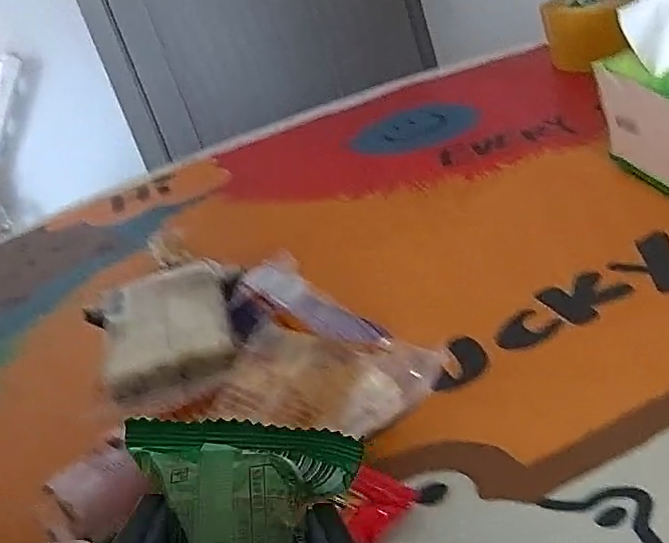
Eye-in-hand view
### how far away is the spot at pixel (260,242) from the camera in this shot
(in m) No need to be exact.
0.44 meters

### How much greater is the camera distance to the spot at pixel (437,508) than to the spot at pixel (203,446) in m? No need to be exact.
0.09 meters

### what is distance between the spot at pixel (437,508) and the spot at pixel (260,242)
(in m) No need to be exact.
0.24 meters

